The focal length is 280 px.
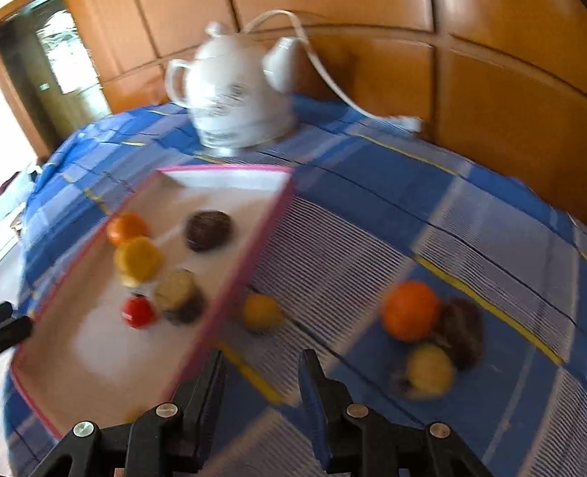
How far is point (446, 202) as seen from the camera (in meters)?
0.265

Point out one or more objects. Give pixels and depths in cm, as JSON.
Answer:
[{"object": "small yellow fruit", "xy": [263, 313], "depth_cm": 17.6}, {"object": "pink-rimmed tray", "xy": [254, 255], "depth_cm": 21.3}, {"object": "dark fruit", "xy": [463, 333], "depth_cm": 13.4}]

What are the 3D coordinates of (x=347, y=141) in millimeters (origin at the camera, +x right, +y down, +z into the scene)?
(75, -134, 365)

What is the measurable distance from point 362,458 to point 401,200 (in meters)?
0.253

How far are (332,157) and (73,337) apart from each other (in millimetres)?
346

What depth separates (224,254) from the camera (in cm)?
23.8

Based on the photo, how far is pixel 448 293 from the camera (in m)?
0.194

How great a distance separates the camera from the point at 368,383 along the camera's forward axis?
155mm

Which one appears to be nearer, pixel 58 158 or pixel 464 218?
pixel 464 218

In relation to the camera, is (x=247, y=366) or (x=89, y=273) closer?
(x=247, y=366)

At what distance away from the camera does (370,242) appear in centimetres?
23.6

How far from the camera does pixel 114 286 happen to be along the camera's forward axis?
0.755 ft

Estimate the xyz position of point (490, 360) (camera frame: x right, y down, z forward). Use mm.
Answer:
(145, 78, 151)

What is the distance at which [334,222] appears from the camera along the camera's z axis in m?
0.256

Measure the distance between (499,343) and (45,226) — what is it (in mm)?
660

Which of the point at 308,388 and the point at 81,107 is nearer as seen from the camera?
the point at 308,388

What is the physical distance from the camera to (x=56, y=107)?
2561mm

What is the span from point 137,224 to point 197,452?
0.831ft
